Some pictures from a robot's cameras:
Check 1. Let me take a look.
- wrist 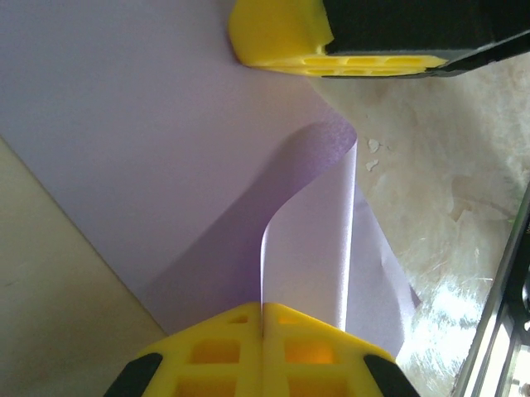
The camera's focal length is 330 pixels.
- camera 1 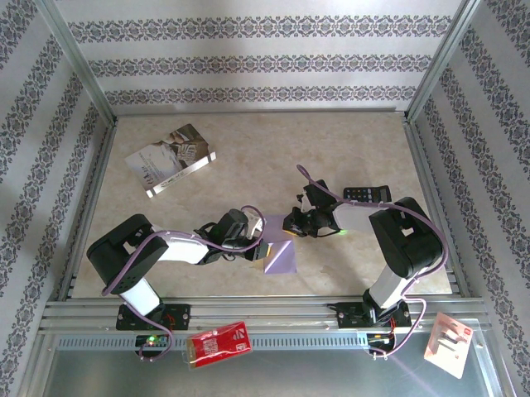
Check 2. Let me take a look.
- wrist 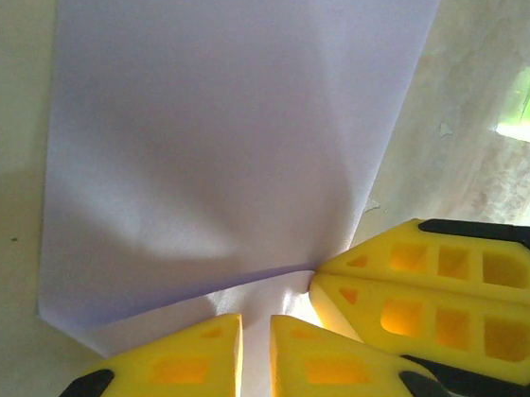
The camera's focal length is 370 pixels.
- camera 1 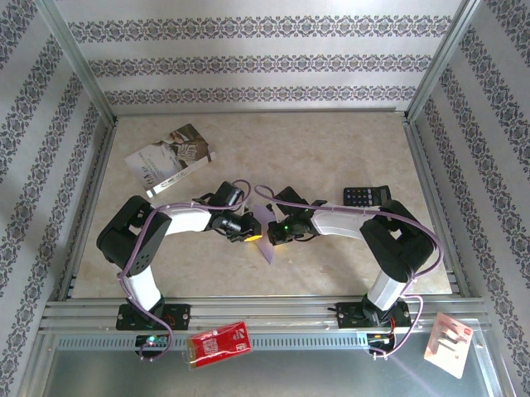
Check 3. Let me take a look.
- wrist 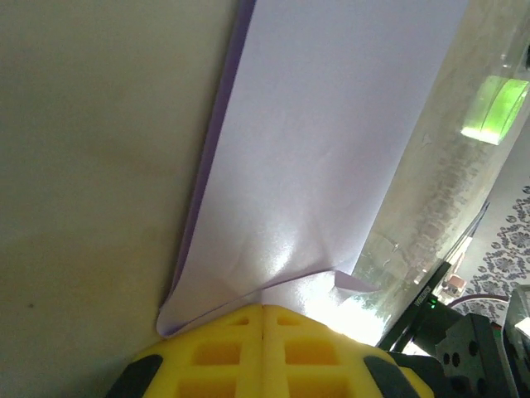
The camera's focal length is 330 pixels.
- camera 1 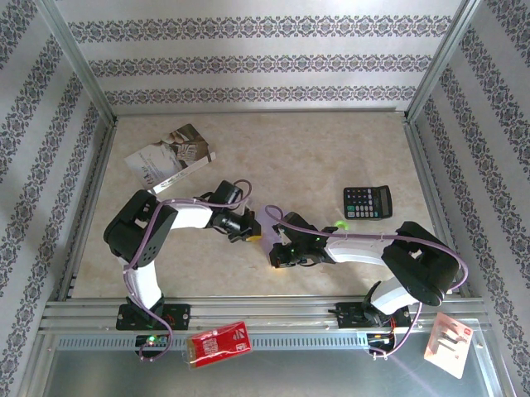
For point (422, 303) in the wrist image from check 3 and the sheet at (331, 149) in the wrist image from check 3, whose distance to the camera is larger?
point (422, 303) in the wrist image from check 3
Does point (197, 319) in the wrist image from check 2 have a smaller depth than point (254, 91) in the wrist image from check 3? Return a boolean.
false
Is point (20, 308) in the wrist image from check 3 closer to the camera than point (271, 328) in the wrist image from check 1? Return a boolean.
true
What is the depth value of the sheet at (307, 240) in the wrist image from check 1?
11.7 cm
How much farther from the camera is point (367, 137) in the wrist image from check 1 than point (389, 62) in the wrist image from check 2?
4.9 cm
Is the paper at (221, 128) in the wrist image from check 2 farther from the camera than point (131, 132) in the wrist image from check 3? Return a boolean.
true
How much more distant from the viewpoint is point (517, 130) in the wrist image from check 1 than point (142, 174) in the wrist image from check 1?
22.1 cm
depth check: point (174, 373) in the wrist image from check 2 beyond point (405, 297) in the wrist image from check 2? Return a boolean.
false
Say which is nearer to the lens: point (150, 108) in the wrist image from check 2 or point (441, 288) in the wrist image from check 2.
point (150, 108) in the wrist image from check 2
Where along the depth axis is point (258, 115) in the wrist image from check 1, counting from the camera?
11.5 cm
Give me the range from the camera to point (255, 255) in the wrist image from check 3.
8.2 cm
